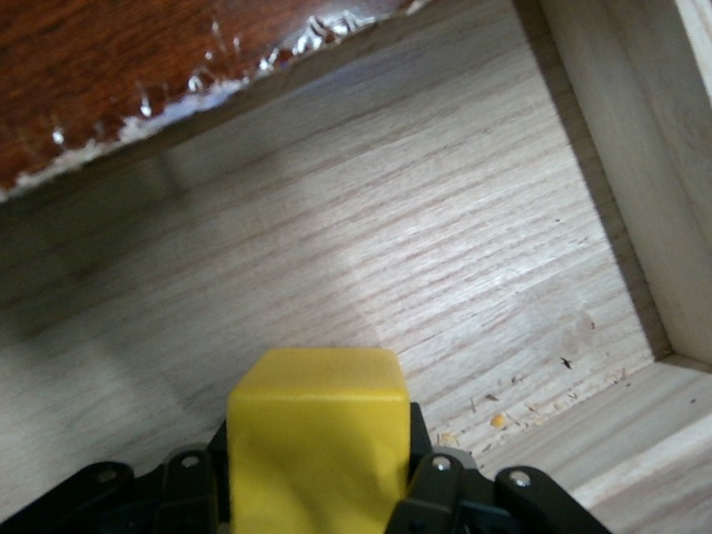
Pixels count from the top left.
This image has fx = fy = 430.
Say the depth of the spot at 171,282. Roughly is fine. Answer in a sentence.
The distance between the lens and the spot at 171,282 is 16 centimeters.

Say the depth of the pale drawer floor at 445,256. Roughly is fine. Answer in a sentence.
The distance between the lens and the pale drawer floor at 445,256 is 17 centimeters.

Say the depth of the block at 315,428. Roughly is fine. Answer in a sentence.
The distance between the lens and the block at 315,428 is 11 centimeters.

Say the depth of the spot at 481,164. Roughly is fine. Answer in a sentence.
The distance between the lens and the spot at 481,164 is 17 centimeters.

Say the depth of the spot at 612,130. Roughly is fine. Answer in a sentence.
The distance between the lens and the spot at 612,130 is 16 centimeters.

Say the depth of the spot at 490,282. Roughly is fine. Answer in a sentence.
The distance between the lens and the spot at 490,282 is 17 centimeters.

